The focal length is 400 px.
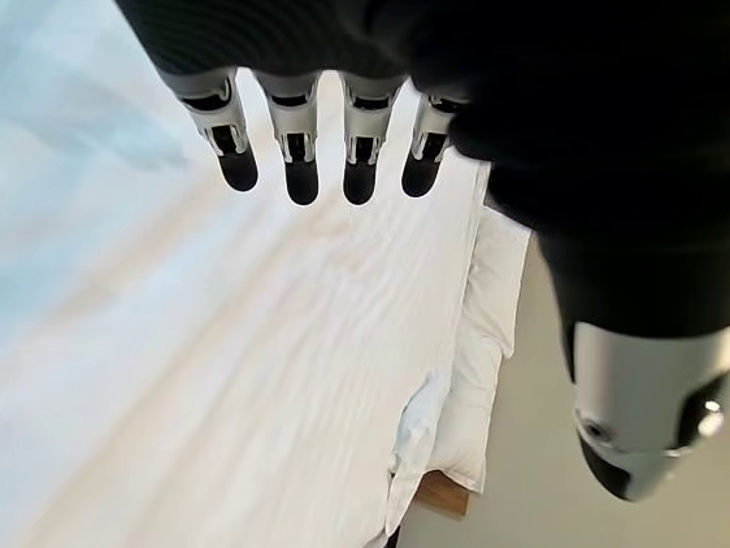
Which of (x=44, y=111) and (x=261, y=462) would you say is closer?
(x=44, y=111)

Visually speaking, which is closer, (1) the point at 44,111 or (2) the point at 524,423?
(1) the point at 44,111

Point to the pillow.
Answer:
(490, 340)

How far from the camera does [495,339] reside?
4.764ft

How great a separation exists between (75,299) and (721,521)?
167.8 centimetres

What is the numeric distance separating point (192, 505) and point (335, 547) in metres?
0.454

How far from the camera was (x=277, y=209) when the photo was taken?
32.4 centimetres

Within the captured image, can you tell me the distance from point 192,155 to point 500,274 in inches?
54.09

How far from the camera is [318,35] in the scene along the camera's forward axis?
0.081 meters

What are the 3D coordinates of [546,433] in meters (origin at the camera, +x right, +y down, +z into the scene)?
(0.602, 0.531, 1.353)

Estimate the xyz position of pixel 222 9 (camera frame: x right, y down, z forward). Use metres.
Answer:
(-0.026, -0.048, 0.076)

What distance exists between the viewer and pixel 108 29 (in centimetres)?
20.3

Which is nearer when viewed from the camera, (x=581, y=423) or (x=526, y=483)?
(x=581, y=423)

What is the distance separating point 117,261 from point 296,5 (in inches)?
7.11

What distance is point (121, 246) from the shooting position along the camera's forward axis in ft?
0.687

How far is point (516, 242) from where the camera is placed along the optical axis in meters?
1.519

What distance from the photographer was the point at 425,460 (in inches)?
38.97

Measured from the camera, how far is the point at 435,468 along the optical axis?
53.11 inches
